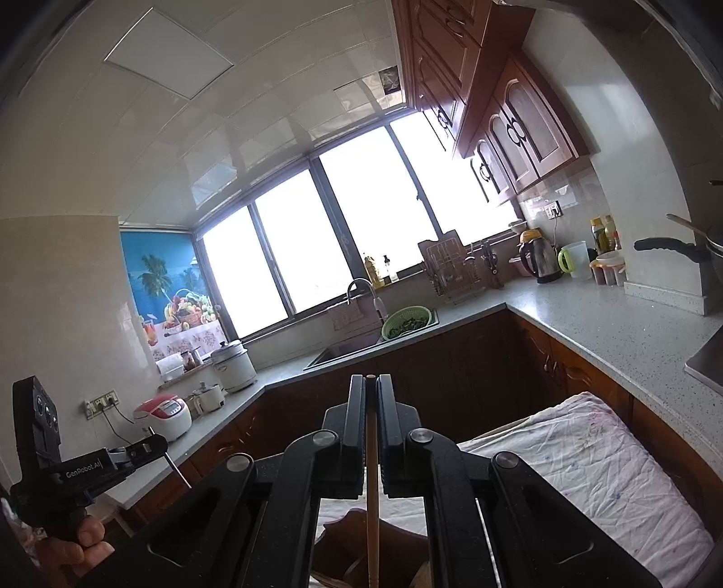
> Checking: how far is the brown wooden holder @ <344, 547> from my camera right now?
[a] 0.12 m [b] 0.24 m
b
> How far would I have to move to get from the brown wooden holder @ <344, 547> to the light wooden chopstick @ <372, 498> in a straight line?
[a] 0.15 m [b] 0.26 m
b
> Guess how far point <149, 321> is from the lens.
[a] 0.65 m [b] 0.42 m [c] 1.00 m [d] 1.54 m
d
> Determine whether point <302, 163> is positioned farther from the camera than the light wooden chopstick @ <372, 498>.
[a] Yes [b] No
a
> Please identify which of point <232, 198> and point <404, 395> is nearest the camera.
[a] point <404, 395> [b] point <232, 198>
a
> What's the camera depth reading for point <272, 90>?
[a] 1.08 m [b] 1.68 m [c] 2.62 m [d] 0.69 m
a
